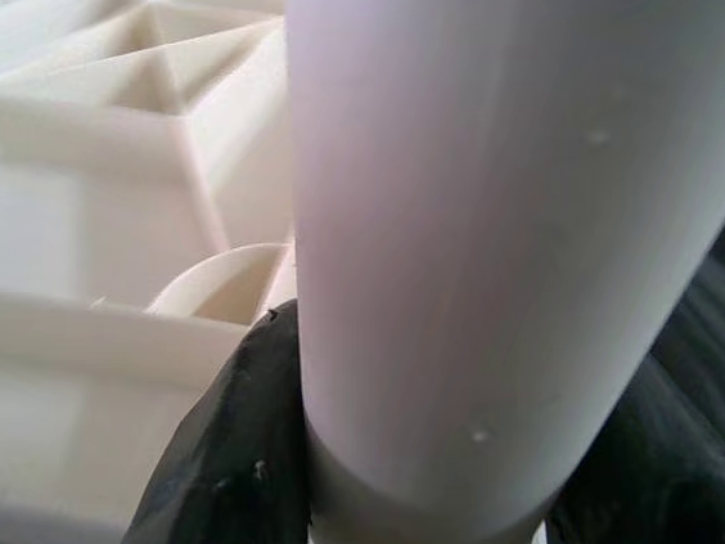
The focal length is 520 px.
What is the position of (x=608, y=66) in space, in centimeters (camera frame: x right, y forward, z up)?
(1.9, 4.0, 1.6)

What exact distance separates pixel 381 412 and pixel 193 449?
0.022 metres

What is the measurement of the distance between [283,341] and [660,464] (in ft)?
0.152

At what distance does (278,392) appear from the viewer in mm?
63

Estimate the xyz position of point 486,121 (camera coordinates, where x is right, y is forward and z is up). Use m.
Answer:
(0.010, 0.043, 0.013)

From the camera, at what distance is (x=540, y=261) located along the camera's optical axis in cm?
4.9

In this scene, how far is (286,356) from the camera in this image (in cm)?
6.7

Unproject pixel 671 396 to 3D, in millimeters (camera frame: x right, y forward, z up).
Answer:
(36, 60, -15)

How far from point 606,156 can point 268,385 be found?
0.147 feet

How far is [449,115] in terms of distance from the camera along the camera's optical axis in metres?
0.044

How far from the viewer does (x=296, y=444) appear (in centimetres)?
6.3

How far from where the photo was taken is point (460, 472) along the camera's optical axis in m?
0.055

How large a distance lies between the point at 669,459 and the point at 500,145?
0.039 metres

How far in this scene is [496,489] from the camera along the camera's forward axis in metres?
0.056

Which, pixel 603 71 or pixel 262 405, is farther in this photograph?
pixel 262 405

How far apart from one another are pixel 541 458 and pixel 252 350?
38 millimetres

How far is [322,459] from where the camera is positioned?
0.207ft

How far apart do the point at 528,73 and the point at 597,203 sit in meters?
0.013

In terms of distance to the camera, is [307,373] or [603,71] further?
[307,373]

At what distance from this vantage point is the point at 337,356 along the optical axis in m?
0.055
